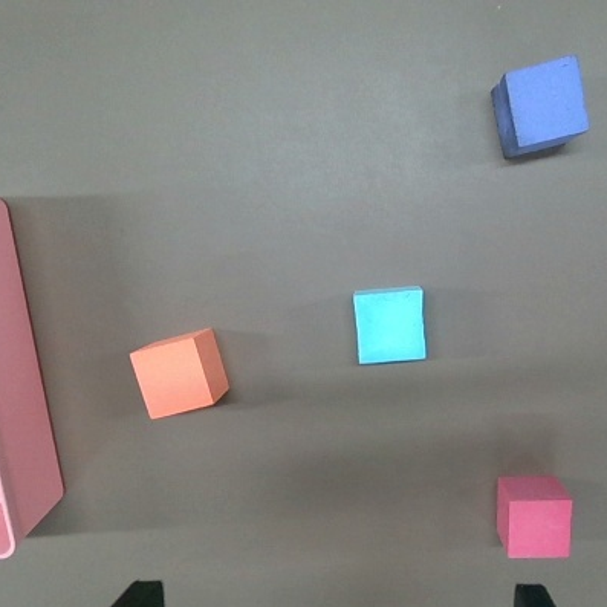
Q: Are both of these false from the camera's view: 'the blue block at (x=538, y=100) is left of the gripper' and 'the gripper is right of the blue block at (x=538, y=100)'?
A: yes
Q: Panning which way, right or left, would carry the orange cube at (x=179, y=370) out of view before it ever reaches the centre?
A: right
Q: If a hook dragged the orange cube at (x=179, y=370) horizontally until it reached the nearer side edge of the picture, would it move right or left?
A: left
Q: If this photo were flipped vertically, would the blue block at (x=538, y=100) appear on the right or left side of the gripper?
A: right
